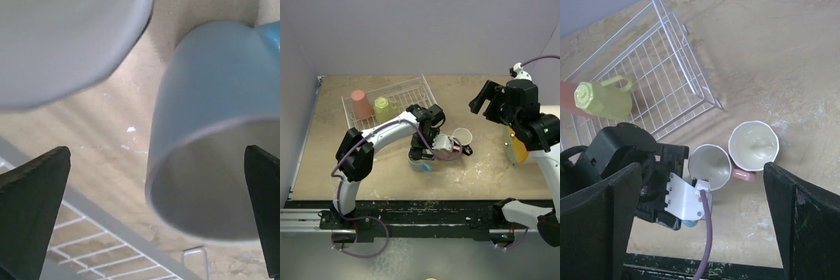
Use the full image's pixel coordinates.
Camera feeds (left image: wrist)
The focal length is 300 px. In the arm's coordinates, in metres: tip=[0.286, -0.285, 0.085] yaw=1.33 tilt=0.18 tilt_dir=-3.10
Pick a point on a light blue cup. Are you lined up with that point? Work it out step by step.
Light blue cup: at (230, 93)
Where the gripper would land: (156, 152)
Gap right in the picture ~ 0.028 m
Gap up in the picture ~ 0.048 m
Picture right, in the arm's axes = (cos(yaw), sin(yaw)) = (cos(1.33), sin(1.33)) = (0.238, 0.971)
Picture up, in the arm's axes = (-sin(yaw), cos(yaw)) = (-0.971, 0.238)
Move = gap right * picture right + gap up * picture up = 0.028 * (0.238, 0.971) + 0.048 * (-0.971, 0.238) = (-0.040, 0.039) m
New position = tip + move = (0.286, -0.285) + (-0.040, 0.039) = (0.246, -0.246) m
Length of the move = sqrt((-0.040)**2 + 0.039**2) = 0.056 m
Lined up (within 0.02 m)? 0.056 >= 0.02, so no
